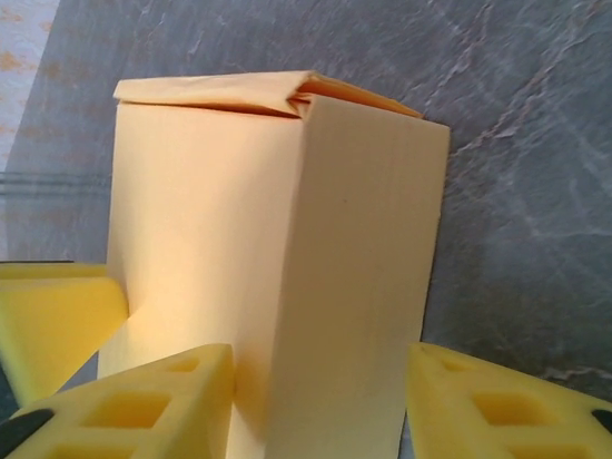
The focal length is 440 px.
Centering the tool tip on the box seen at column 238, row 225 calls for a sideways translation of 2 cm left.
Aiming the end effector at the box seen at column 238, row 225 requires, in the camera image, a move up.
